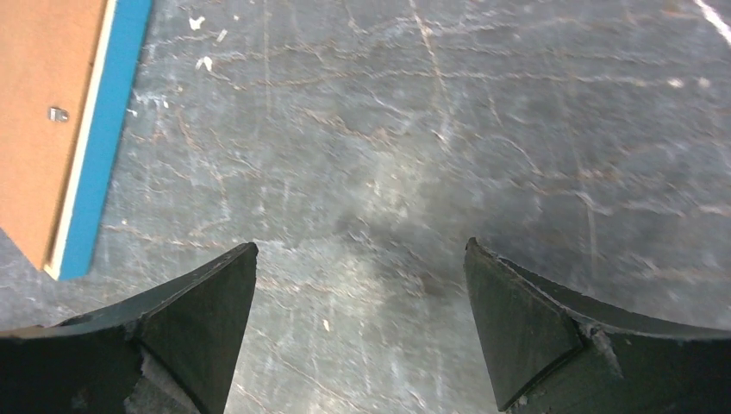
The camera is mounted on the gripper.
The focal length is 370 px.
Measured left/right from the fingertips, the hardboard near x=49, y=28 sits 198 millimeters to the left.
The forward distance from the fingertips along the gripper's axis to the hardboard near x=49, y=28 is 155 millimeters.
